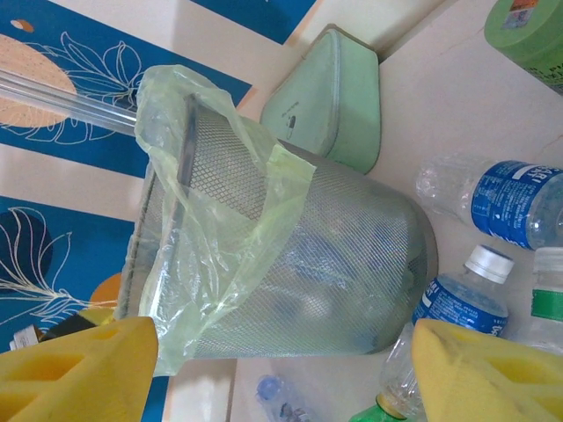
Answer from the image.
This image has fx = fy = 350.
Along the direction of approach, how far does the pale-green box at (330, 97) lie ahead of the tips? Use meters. 0.421 m
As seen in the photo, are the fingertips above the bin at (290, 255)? no
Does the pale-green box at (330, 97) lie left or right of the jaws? right
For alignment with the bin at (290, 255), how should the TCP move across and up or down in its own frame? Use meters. right by 0.006 m, down by 0.080 m
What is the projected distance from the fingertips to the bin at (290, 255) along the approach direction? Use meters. 0.157 m
